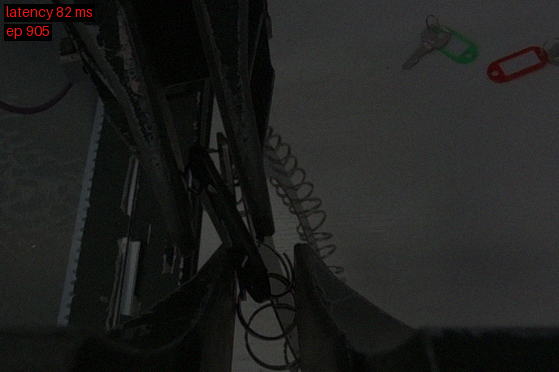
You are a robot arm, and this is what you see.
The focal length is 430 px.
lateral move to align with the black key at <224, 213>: 0.012 m left
